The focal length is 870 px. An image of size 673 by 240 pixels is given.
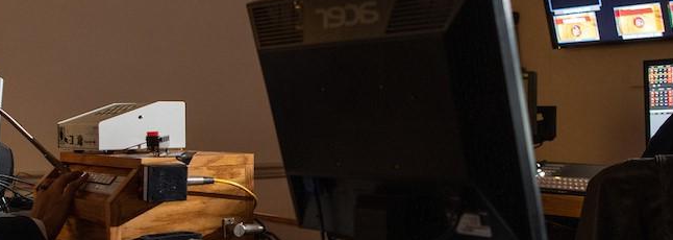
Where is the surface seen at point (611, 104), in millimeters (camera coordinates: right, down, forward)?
(1410, -78, 4490)

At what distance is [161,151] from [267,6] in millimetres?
1139

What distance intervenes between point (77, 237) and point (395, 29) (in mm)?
1217

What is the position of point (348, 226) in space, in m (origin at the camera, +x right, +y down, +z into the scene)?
(0.02, 0.14, 1.12)

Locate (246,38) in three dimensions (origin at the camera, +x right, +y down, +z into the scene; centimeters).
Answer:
(-44, -40, 421)

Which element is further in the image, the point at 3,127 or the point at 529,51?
the point at 529,51

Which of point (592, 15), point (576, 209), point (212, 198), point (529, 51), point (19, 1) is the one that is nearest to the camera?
point (212, 198)

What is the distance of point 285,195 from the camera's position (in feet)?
14.4

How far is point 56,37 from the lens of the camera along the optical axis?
3571 millimetres

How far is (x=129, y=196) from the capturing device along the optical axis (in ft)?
5.76

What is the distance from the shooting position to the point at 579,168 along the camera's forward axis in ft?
10.6

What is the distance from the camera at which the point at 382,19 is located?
3.13 ft

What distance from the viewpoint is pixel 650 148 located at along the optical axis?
2.16m

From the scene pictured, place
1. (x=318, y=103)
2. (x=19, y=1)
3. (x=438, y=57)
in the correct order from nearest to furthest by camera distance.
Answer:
1. (x=438, y=57)
2. (x=318, y=103)
3. (x=19, y=1)

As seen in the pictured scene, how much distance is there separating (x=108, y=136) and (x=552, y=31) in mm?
2748

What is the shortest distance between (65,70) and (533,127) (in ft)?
6.79

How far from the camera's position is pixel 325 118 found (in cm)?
107

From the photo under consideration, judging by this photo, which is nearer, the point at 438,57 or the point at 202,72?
the point at 438,57

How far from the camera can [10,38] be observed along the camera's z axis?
3453mm

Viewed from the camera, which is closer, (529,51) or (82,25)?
(82,25)

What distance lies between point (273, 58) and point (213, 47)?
3.00 m

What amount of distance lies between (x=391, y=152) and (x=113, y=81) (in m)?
2.93

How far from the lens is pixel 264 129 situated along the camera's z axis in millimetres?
4281
